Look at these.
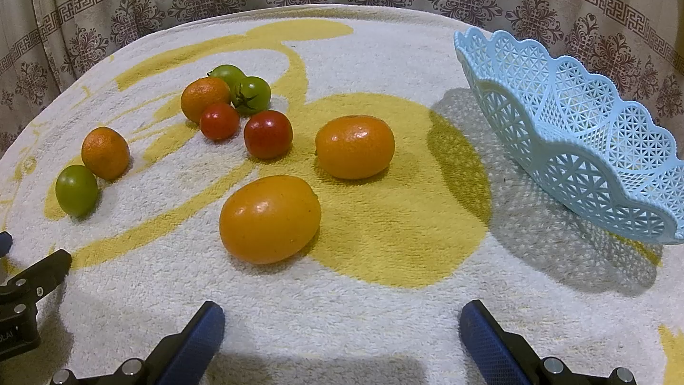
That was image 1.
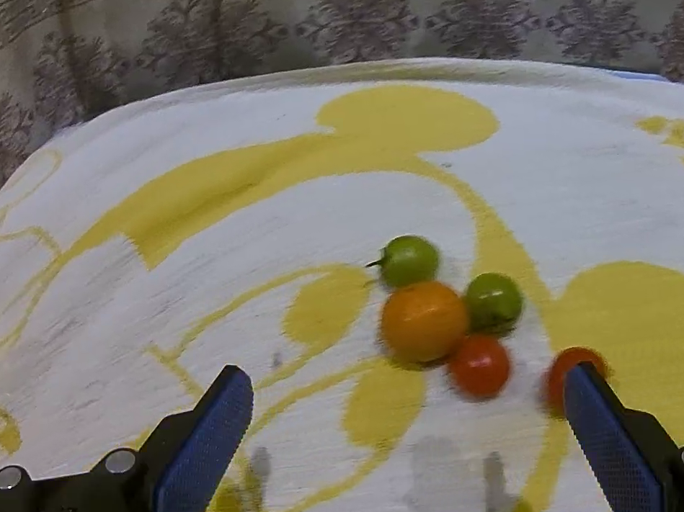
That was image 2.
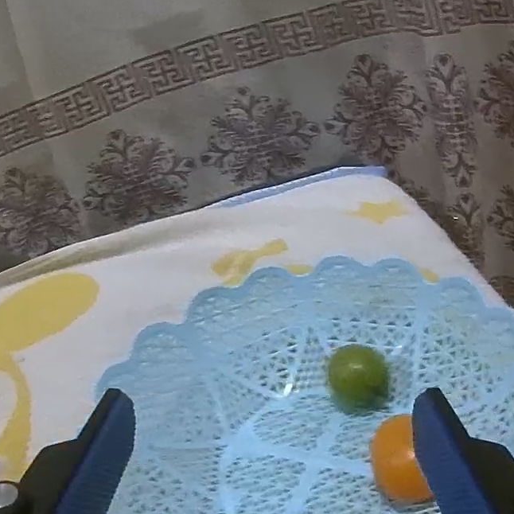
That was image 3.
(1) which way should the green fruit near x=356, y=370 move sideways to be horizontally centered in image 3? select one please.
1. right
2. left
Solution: 2. left
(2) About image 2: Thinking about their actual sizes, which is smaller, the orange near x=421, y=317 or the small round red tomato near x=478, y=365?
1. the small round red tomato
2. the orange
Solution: 1. the small round red tomato
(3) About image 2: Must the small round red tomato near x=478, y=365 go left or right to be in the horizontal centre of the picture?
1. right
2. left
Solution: 2. left
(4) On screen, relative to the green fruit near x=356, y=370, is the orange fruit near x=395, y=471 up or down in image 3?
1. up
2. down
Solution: 2. down
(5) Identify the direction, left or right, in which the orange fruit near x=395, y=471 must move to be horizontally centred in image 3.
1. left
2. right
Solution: 1. left
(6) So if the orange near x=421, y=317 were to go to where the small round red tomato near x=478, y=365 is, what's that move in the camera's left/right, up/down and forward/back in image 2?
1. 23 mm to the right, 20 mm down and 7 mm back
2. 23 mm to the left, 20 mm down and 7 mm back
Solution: 1. 23 mm to the right, 20 mm down and 7 mm back
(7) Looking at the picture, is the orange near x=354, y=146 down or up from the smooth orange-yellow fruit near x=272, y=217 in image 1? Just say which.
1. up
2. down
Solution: 1. up
